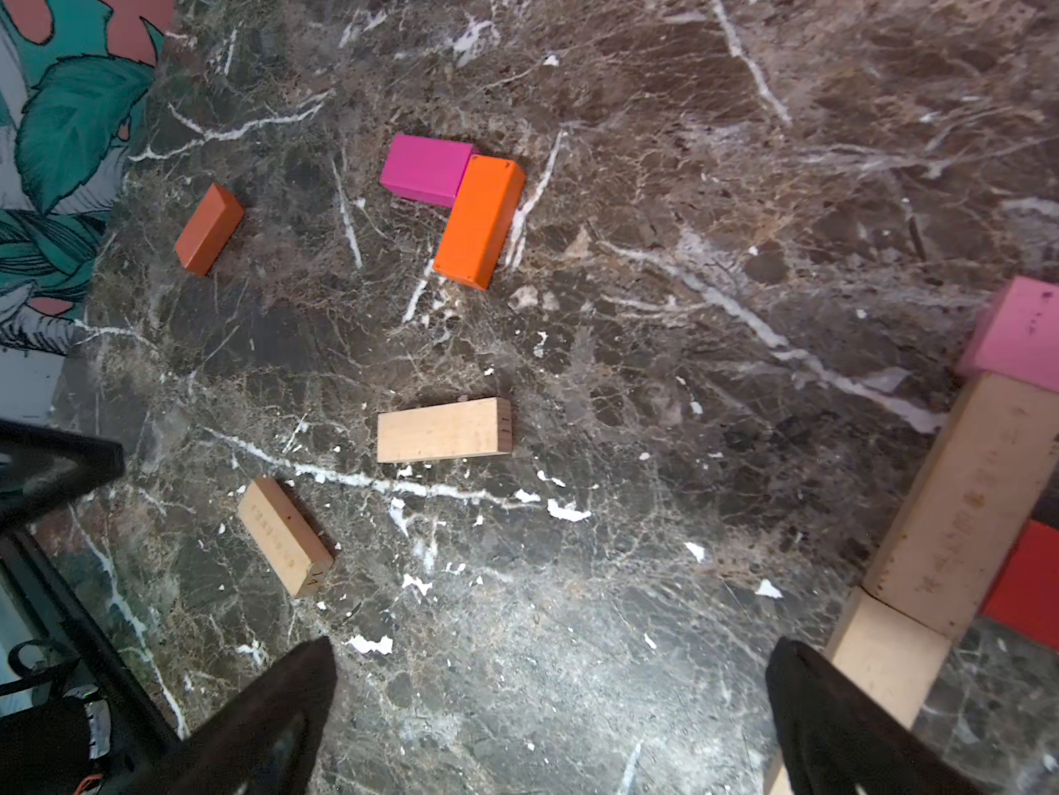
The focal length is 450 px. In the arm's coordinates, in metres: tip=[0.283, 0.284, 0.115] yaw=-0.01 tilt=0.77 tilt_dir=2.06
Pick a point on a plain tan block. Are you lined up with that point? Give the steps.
Plain tan block: pixel (466, 428)
Going straight down, the gripper lands at: (652, 585)
Gap right in the picture ≈ -0.084 m
Gap up in the picture ≈ 0.063 m
Picture right, in the arm's axes = (cos(yaw), sin(yaw)) = (cos(-0.01), sin(-0.01)) = (1.000, -0.010)
Picture up, in the arm's axes = (-sin(yaw), cos(yaw)) = (0.010, 1.000)
Move = gap right · picture right + gap up · picture up = -0.084 · (1.000, -0.010) + 0.063 · (0.010, 1.000) = (-0.083, 0.064) m
Goal = tip + move = (0.283, 0.284) + (-0.083, 0.064) = (0.200, 0.348) m
Distance to move = √((-0.083)² + 0.064²) = 0.105 m
Lined up (within 0.02 m)? 0.105 ≥ 0.02, so no
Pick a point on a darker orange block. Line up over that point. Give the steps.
Darker orange block: pixel (493, 180)
Going straight down, the gripper lands at: (652, 585)
Gap right in the picture ≈ -0.069 m
Gap up in the picture ≈ 0.181 m
Picture right, in the arm's axes = (cos(yaw), sin(yaw)) = (cos(-0.01), sin(-0.01)) = (1.000, -0.010)
Picture up, in the arm's axes = (-sin(yaw), cos(yaw)) = (0.010, 1.000)
Move = gap right · picture right + gap up · picture up = -0.069 · (1.000, -0.010) + 0.181 · (0.010, 1.000) = (-0.067, 0.182) m
Goal = tip + move = (0.283, 0.284) + (-0.067, 0.182) = (0.216, 0.466) m
Distance to move = √((-0.067)² + 0.182²) = 0.194 m
Lined up before moving (within 0.02 m)? 0.194 ≥ 0.02, so no
